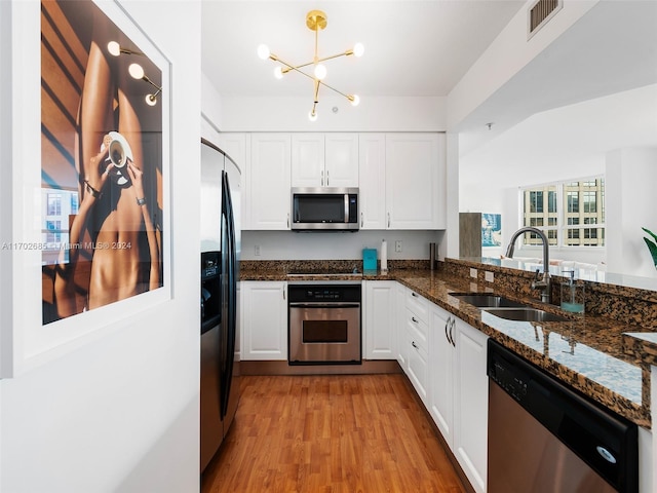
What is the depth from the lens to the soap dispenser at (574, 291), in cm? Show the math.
Edges: (573, 269), (572, 313)
Actual span across the view ~ 20.8 cm
Span in the image = sqrt((573 - 572)**2 + (313 - 269)**2) = 44 px
Focal length ~ 330 px
Distance = focal length * actual span / span in the image = 330 * 20.8 / 44 = 156.0 cm
